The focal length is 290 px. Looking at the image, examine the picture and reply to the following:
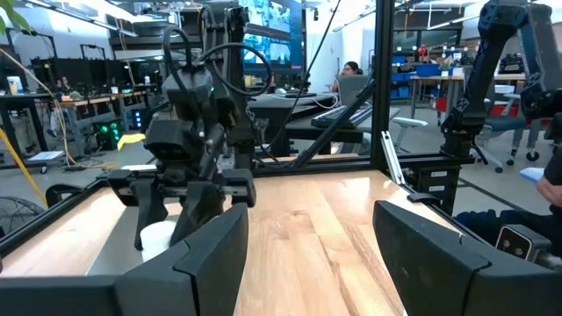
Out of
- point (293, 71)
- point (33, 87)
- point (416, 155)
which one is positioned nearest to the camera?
point (416, 155)

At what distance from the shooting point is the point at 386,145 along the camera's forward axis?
2.351ft

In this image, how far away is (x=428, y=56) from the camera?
179.42 inches

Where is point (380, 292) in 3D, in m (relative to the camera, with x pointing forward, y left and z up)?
(0.339, -0.117, -0.158)

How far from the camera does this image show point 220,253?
7.3 centimetres

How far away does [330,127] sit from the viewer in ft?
2.376

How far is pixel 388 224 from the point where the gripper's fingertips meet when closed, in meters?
0.029

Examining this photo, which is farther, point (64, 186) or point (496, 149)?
point (496, 149)

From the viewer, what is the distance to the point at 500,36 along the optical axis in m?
0.628

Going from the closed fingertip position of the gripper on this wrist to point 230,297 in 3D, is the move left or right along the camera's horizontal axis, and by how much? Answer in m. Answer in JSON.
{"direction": "left", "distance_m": 0.025}

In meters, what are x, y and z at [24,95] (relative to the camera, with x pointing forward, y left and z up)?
(3.250, 2.995, 0.762)

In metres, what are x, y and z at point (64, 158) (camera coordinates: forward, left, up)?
(3.549, 2.761, 0.034)

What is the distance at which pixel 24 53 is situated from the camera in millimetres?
3566

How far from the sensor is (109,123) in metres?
3.944

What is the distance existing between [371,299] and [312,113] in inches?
39.19

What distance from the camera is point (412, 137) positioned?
3357 mm

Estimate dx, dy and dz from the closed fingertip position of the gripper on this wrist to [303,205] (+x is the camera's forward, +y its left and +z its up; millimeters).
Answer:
(458, -30, -70)

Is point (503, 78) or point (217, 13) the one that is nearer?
point (217, 13)

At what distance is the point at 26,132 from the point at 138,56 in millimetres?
1960

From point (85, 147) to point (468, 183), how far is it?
4.446 metres

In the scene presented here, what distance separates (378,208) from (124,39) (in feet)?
18.152

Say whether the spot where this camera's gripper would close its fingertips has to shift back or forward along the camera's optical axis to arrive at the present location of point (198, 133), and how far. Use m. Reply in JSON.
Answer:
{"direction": "forward", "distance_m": 0.232}

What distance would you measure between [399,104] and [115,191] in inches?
181.70

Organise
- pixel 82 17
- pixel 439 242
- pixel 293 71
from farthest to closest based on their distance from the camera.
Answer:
pixel 82 17, pixel 293 71, pixel 439 242

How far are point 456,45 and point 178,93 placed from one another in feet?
18.038

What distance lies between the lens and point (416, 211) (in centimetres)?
52.8
